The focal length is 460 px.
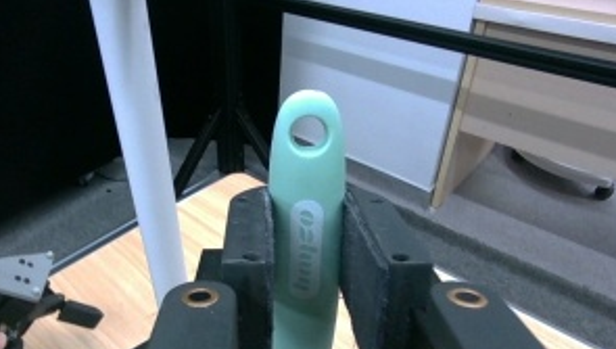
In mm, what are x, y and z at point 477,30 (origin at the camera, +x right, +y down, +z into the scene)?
(469, -402, 1334)

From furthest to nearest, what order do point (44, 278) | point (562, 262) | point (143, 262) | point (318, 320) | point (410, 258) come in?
point (562, 262) → point (143, 262) → point (44, 278) → point (318, 320) → point (410, 258)

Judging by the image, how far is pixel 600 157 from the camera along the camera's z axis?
52.00 inches

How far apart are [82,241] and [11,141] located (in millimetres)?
392

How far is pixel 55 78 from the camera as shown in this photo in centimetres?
128.0

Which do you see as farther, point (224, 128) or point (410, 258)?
point (224, 128)

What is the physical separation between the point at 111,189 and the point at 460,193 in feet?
4.408

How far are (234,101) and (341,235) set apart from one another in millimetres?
1521

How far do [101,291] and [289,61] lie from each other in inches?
54.64

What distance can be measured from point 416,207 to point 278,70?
71.9 cm

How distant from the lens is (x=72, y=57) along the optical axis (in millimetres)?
1302

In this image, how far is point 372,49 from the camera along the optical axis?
155.2 cm

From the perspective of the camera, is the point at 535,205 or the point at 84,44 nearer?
the point at 84,44

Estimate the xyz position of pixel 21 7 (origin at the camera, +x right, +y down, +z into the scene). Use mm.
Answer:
(-740, -434, 1125)

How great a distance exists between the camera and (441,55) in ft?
4.673

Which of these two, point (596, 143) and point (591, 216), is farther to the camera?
point (591, 216)

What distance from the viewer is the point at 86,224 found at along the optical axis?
150.6 cm

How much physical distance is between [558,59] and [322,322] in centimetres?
101.2

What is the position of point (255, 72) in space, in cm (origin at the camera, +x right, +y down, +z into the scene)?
(-19.5, -37.5, 167.5)

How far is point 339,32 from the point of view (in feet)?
5.238

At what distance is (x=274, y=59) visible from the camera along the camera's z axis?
1661 millimetres

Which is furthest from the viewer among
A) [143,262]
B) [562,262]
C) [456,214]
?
[456,214]

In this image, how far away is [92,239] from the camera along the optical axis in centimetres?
144.7
